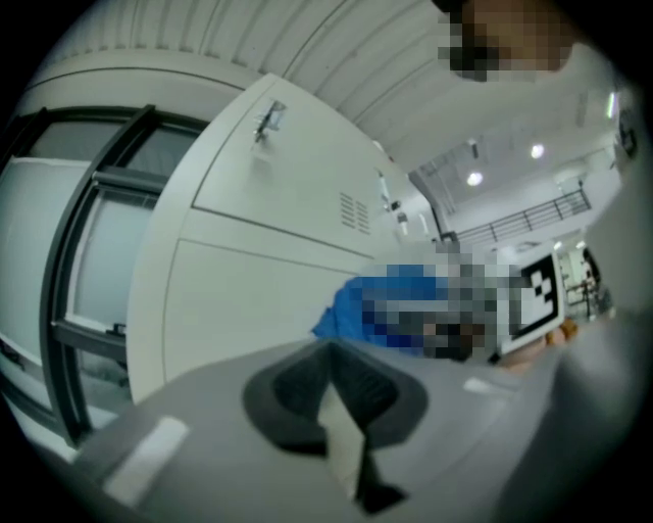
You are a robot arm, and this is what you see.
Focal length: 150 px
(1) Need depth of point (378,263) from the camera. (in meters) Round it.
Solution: ~0.25 meters
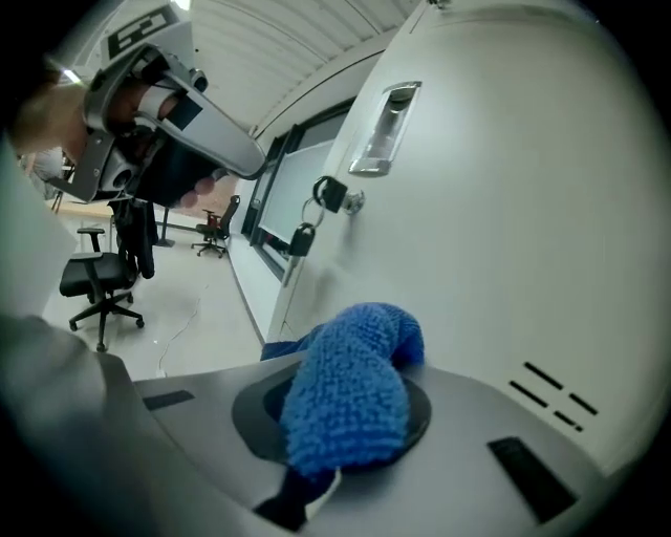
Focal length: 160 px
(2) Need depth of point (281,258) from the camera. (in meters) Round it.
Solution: ~2.11 meters
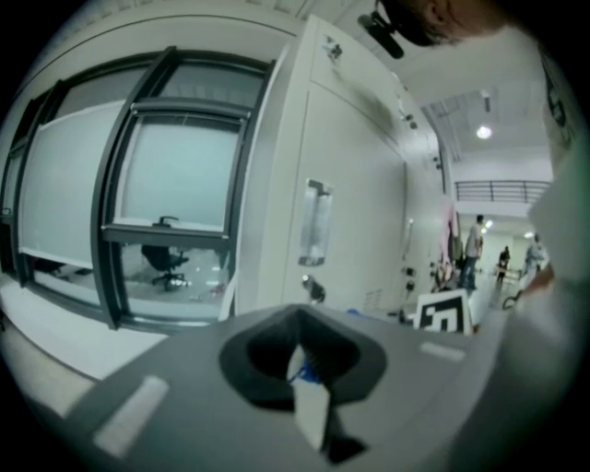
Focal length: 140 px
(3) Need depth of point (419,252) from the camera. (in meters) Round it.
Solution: ~0.37 meters
